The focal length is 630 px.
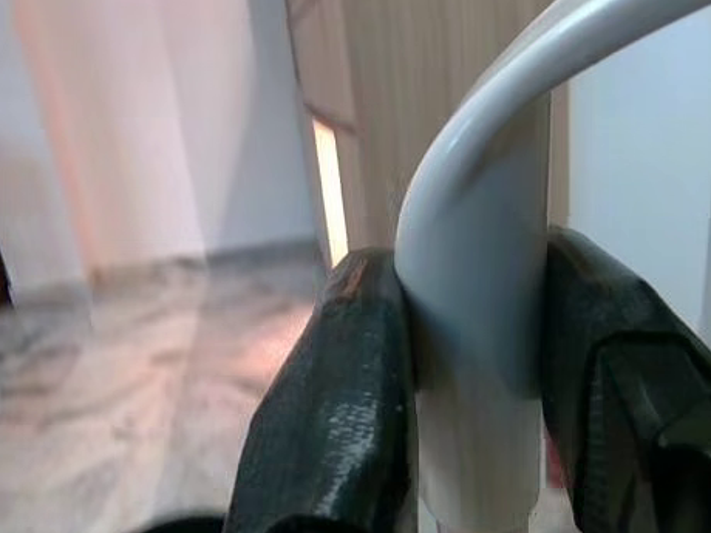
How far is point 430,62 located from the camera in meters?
1.167

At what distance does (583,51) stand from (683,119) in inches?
39.03

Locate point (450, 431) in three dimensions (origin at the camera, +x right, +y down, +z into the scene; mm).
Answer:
(14, 25, 92)

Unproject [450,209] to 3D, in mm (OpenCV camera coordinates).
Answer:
(11, -7, 72)

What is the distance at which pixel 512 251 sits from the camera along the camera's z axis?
7.5 cm

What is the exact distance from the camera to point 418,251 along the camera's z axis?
7.7 cm

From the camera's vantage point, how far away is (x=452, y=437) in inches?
3.66

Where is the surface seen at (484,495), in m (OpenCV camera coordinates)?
(0.021, 0.038, 0.101)

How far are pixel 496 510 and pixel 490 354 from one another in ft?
0.119

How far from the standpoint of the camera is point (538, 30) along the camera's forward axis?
6.0cm

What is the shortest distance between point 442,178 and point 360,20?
3.775ft

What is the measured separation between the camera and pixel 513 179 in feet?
0.228

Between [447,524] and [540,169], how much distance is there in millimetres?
66

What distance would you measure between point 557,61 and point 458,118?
0.044 ft

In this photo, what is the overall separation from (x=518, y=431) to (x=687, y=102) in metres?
0.966

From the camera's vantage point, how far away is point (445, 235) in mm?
74

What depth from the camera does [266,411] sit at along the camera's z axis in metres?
0.067

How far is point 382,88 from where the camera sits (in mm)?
1172
